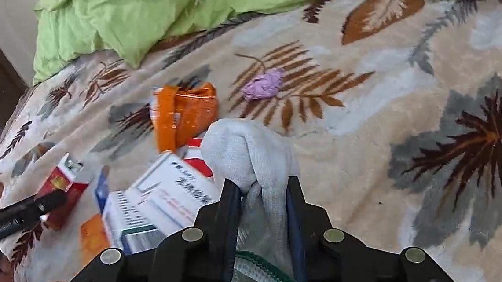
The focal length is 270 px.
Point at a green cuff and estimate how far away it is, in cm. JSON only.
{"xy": [265, 266], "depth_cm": 10.1}
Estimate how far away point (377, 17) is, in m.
0.336
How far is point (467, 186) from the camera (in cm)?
14.7
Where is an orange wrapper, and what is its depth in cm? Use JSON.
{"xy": [184, 113], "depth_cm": 24.6}
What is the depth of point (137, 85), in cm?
38.9
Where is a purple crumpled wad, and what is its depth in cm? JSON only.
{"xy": [263, 82], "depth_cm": 28.6}
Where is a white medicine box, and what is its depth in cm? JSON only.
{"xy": [171, 195], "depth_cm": 17.3}
